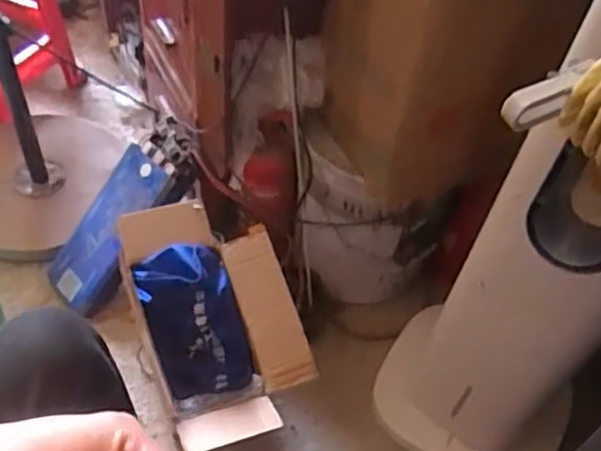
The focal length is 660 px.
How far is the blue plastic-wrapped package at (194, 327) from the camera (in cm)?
101.6
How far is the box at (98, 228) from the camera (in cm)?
125.4
